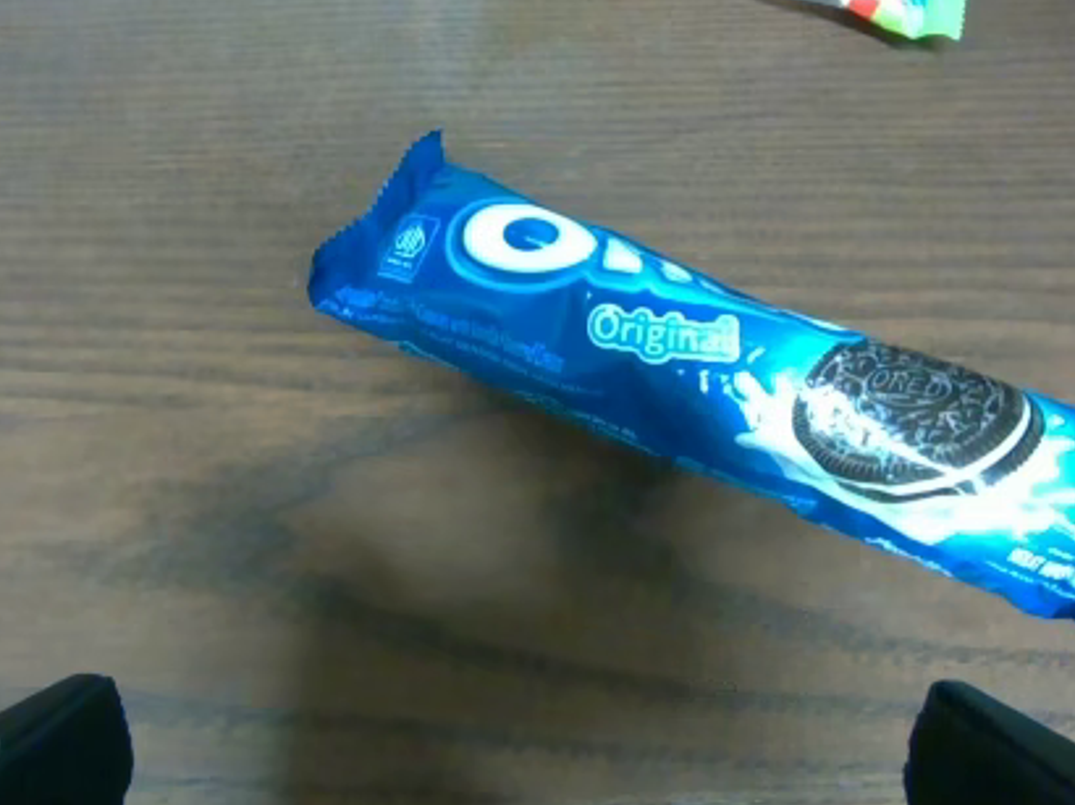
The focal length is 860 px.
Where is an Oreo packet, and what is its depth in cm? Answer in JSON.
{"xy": [950, 465], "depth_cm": 16.6}
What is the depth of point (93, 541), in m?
0.20
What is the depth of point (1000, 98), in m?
0.25
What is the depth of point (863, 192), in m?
0.24
